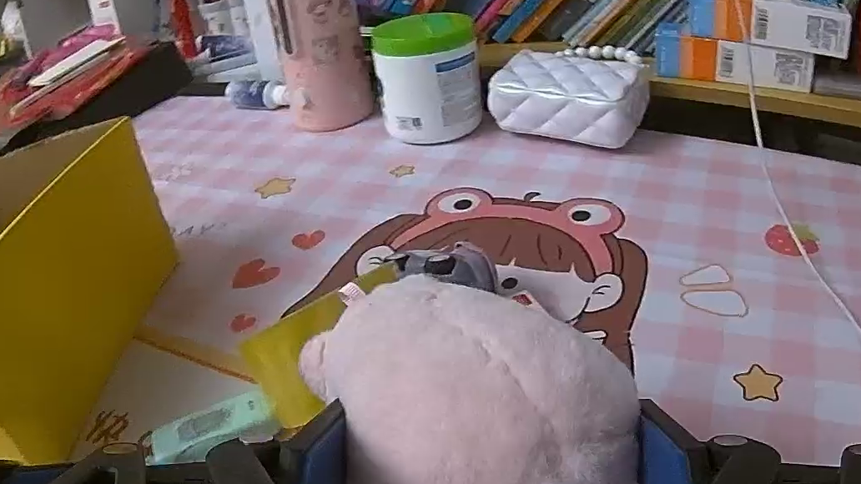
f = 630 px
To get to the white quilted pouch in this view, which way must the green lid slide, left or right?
right
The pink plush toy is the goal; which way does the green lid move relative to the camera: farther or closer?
closer
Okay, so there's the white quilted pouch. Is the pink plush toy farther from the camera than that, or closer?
closer
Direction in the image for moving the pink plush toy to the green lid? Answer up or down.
up
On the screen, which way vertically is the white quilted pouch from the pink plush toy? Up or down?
up
